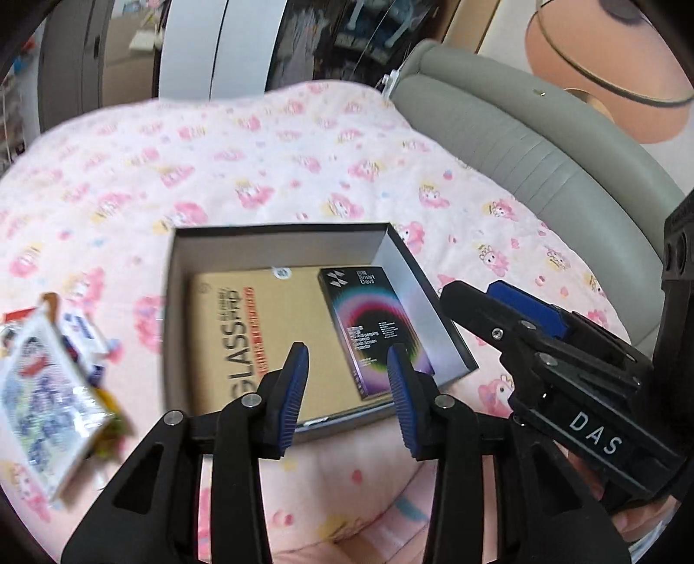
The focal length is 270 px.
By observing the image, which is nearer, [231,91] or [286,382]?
[286,382]

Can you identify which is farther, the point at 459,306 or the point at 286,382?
the point at 459,306

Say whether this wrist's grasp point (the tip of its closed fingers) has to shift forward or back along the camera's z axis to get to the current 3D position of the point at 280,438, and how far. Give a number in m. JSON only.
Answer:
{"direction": "back", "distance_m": 0.063}

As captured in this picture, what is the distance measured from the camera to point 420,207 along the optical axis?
0.559 metres

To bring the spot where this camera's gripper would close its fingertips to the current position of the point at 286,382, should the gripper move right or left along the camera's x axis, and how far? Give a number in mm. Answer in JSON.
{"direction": "left", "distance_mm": 21}

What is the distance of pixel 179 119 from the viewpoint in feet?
1.969

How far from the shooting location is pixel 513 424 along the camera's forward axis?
0.207 ft

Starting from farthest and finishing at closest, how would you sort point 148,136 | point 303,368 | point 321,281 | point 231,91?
point 231,91, point 148,136, point 321,281, point 303,368

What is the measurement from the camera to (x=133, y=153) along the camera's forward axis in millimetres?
472

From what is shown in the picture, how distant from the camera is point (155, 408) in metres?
0.217

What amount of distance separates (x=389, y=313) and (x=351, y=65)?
6.576 feet

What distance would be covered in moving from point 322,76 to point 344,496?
2.156 meters

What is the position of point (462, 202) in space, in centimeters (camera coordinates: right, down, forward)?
(28.7, -19.7, 59.1)

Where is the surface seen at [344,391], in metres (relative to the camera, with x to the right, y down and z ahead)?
(-0.002, 0.123, 0.284)

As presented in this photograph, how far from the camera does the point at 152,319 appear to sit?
0.905 feet

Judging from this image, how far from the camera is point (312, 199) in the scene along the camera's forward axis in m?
0.522

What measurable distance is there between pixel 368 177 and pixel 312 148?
0.698 ft

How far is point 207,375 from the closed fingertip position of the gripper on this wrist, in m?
0.200

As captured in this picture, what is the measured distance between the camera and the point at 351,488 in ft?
0.775

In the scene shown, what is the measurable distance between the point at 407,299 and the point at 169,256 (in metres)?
0.301

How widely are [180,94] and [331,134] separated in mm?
1375

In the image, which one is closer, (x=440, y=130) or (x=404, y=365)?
(x=404, y=365)

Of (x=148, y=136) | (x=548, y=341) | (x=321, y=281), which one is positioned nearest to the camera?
(x=548, y=341)

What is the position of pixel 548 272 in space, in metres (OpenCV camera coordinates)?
(0.441, -0.023, 0.460)

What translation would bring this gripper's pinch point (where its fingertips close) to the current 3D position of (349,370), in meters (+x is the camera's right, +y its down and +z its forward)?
(0.005, 0.067, 0.171)

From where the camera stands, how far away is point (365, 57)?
1.433 m

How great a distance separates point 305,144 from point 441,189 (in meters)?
0.407
